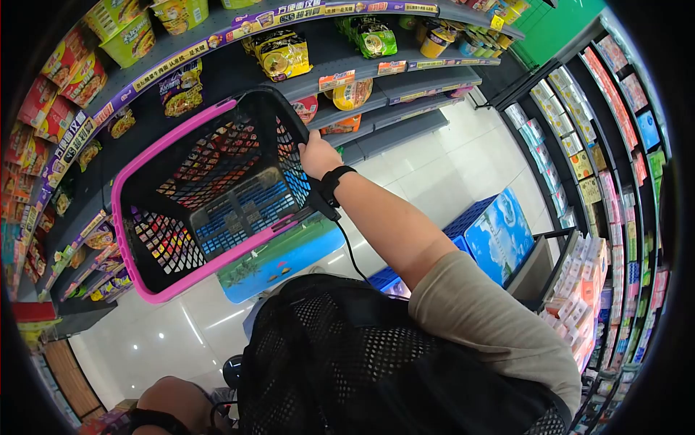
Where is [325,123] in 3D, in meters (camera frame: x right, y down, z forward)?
(-0.057, -0.381, 0.874)

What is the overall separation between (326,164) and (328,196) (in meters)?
0.06

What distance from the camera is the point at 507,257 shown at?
46.08 inches

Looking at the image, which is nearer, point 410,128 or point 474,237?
point 474,237

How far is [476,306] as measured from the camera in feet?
0.59

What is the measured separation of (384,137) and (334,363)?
149.0cm

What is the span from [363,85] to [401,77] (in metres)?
0.30

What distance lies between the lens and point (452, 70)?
3.305 ft

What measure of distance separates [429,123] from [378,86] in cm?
92.9

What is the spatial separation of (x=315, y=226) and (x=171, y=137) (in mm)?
662

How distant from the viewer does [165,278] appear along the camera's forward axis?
0.49m

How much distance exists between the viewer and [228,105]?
1.534ft

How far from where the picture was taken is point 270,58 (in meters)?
0.49

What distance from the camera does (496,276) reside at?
3.681ft

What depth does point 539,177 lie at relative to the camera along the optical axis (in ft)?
6.11

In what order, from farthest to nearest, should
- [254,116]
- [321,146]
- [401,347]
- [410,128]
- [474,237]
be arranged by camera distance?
[410,128] > [474,237] > [254,116] > [321,146] > [401,347]

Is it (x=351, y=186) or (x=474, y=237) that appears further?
(x=474, y=237)

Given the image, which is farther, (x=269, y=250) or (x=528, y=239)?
(x=528, y=239)

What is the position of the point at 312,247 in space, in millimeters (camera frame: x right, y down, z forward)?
(-109, 135, 916)

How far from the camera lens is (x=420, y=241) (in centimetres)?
27.7

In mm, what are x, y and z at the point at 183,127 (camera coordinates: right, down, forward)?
(-386, -215, 421)

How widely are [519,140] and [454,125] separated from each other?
112.3 centimetres

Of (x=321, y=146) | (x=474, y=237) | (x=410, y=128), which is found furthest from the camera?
(x=410, y=128)
